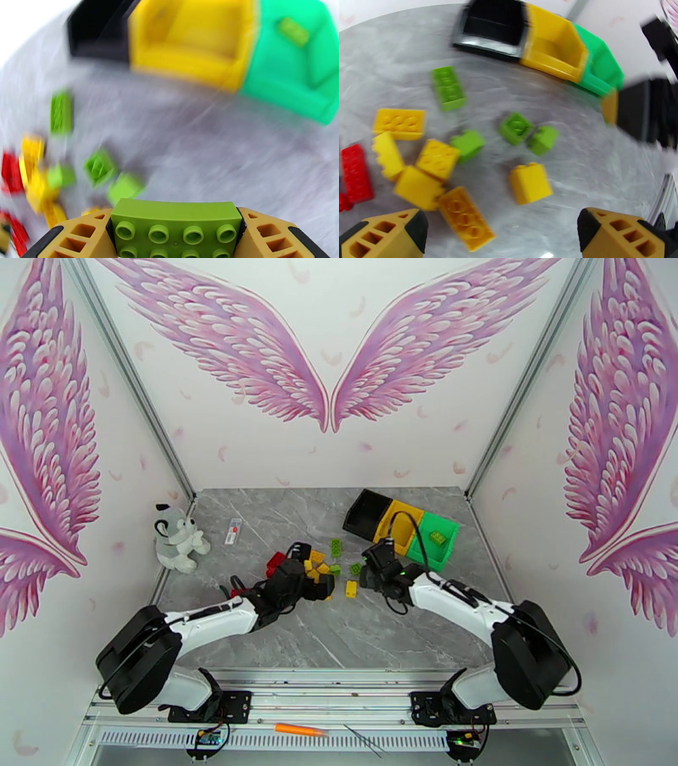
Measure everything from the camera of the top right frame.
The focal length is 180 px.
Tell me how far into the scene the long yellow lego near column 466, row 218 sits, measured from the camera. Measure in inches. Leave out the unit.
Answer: 6.3
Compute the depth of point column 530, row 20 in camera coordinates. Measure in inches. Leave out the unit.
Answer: 10.5
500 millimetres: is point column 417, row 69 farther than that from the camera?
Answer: no
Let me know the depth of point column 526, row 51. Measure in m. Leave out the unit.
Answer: 0.270
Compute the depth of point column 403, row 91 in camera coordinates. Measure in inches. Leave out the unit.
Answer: 8.7
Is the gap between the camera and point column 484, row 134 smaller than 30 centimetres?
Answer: yes
